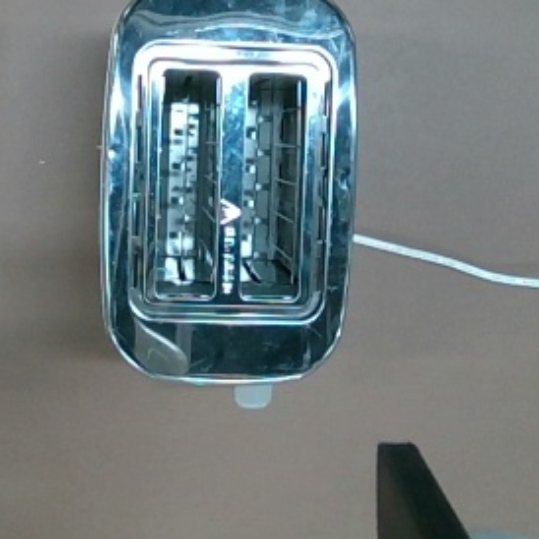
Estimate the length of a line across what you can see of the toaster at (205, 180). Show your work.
Real size ~ 15.4 cm
Endpoints: (100, 177), (354, 185)
Size in the image = sqrt((354 - 100)**2 + (185 - 177)**2) = 254 px
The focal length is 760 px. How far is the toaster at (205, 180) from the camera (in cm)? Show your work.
Depth = focal length * real size / size in the image = 760 * 15.4 / 254 = 46.1 cm
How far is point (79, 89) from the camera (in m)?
0.631
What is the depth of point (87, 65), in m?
0.630
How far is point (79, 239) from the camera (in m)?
0.638
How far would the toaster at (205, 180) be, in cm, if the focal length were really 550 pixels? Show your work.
Depth = focal length * real size / size in the image = 550 * 15.4 / 254 = 33.3 cm
